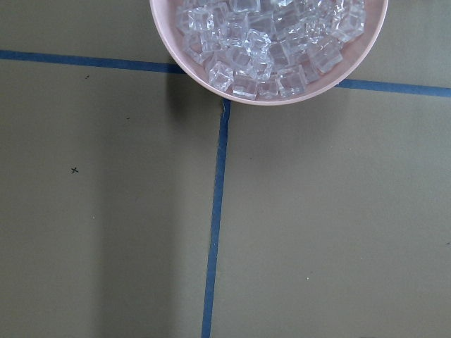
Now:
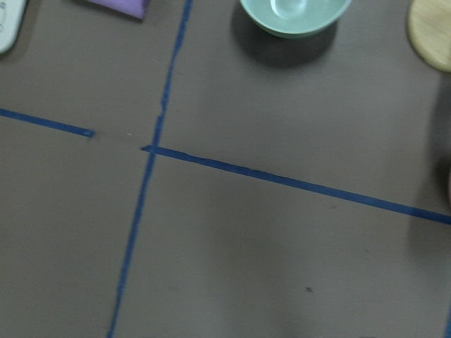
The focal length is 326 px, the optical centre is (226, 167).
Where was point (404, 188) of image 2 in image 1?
[153, 44]
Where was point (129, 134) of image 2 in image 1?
out of view
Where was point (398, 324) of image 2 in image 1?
[170, 187]
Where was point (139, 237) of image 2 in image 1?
out of view
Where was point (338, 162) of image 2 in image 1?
[83, 27]
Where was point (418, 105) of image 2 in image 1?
out of view
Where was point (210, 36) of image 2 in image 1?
out of view
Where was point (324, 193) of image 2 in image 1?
[74, 63]
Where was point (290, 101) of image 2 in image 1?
out of view
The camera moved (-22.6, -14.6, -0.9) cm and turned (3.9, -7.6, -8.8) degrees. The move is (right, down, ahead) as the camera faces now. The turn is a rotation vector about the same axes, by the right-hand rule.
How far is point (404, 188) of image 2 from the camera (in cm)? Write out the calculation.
In image 1: (153, 44)
Lens distortion: small
Without the rotation = (153, 44) rotated by (-3.9, 7.6, 8.8) degrees = (215, 64)
Shift in x = 215 − 404 = -189 px
Pixels from centre = 215 − 226 = -11 px
Depth = (focal length × move right − pixels from centre × move ahead) / shift = (326 × (-22.6) − (-11) × (-0.9)) / (-189) = (-7367.6 − 9.9) / (-189) = -7377.5 / (-189) = 39.0 cm
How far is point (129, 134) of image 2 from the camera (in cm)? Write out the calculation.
In image 1: out of view, so can't triangulate
Estimated depth ≈ 44.2 cm
